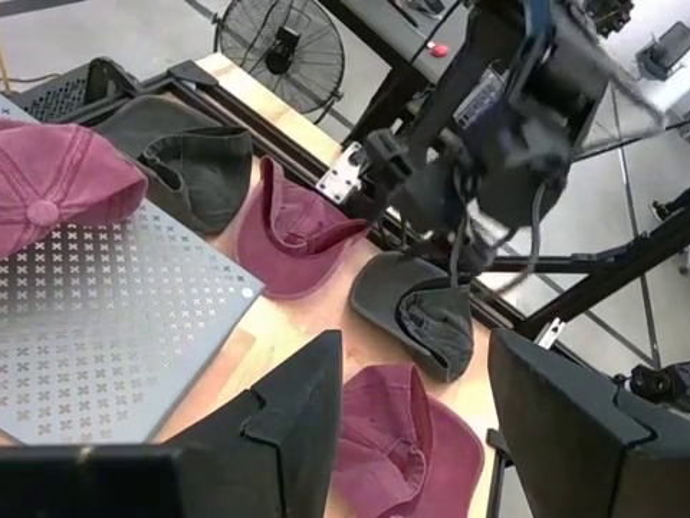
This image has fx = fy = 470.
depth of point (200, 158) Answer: about 67.1 centimetres
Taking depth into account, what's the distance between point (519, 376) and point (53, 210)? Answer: about 33.7 centimetres
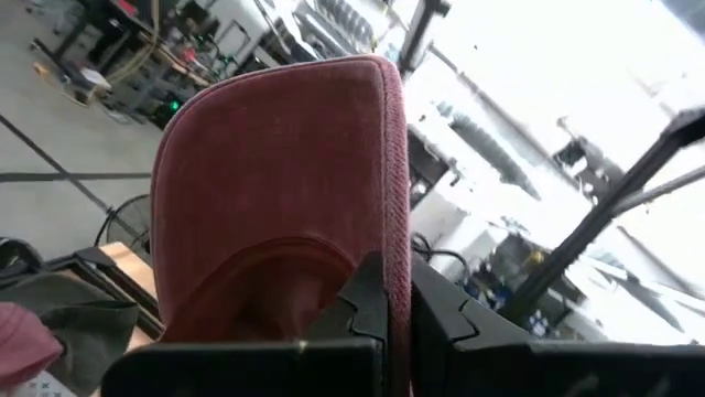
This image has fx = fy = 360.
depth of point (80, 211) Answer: about 229.2 centimetres
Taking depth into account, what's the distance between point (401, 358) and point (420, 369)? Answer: about 0.6 centimetres
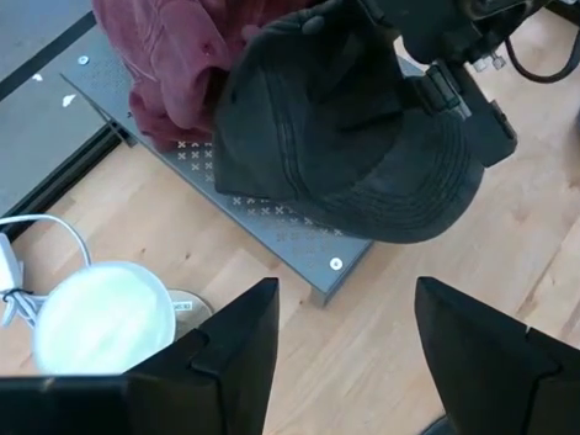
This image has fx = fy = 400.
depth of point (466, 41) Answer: about 20.3 centimetres
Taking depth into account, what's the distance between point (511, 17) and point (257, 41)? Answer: about 14.7 centimetres
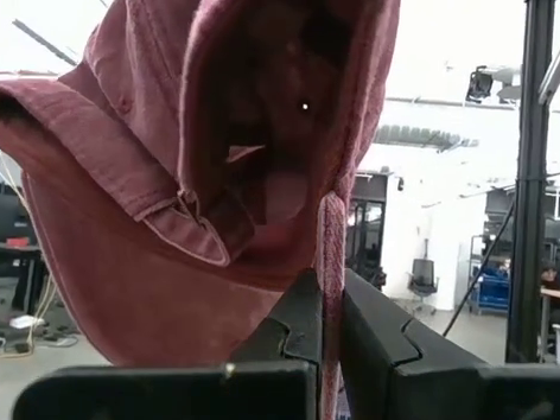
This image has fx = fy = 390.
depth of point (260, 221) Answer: about 16.0 centimetres
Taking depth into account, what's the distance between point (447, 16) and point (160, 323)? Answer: about 344.3 centimetres
